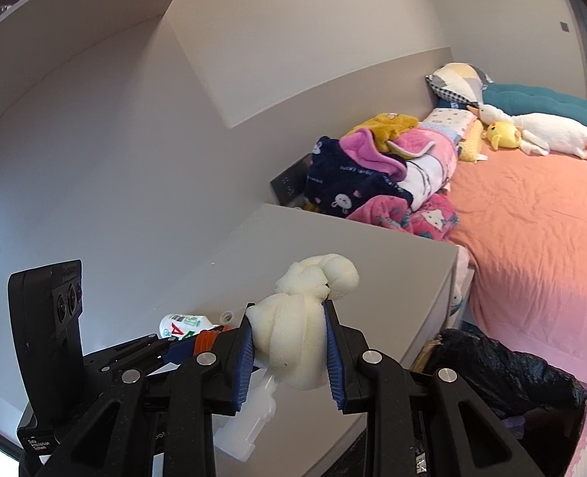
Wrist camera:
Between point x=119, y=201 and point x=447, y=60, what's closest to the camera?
point x=119, y=201
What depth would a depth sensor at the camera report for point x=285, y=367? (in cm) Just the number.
9
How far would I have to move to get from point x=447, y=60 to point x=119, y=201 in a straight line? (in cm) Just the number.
252
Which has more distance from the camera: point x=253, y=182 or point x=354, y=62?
point x=354, y=62
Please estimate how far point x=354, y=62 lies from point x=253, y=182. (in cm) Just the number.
65
